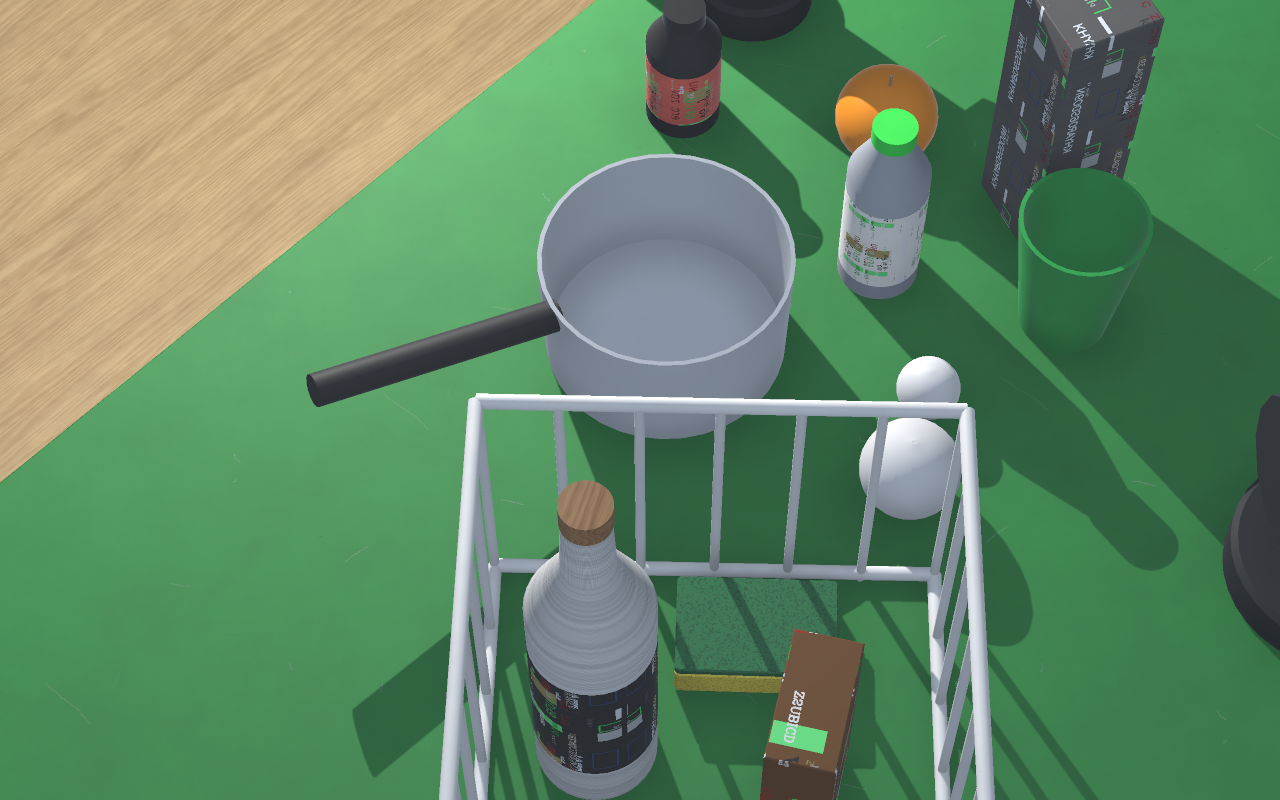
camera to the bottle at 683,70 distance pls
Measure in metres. 1.76
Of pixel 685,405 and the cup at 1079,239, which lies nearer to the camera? pixel 685,405
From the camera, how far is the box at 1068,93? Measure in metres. 1.61
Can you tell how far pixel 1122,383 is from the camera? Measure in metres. 1.71
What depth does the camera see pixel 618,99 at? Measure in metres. 1.84
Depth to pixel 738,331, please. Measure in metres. 1.73
